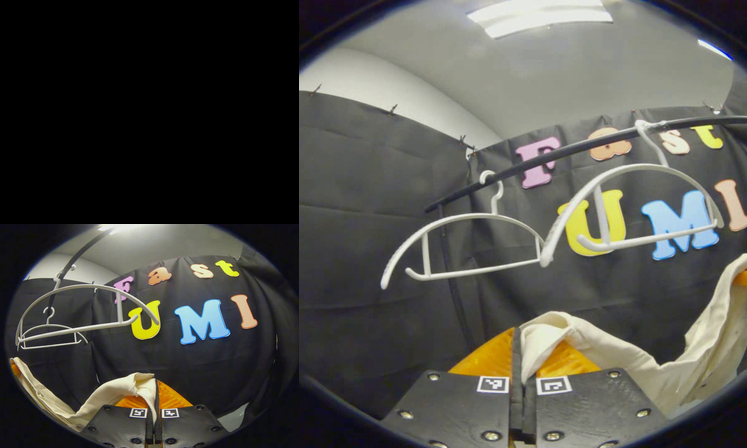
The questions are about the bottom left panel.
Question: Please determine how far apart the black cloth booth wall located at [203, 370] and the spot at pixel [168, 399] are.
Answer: 606 mm

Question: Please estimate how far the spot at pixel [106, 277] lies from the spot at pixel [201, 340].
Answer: 2458 mm

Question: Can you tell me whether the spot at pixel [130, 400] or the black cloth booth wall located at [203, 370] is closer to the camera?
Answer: the spot at pixel [130, 400]

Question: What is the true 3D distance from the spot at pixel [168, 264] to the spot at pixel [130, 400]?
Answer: 1113 mm

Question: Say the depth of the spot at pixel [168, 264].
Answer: 724 mm

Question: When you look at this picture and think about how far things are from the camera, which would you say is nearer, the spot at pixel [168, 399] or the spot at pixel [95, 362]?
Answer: the spot at pixel [168, 399]

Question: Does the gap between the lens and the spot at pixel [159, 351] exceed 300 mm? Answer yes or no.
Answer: yes

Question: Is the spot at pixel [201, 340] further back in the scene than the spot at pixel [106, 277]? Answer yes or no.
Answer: no

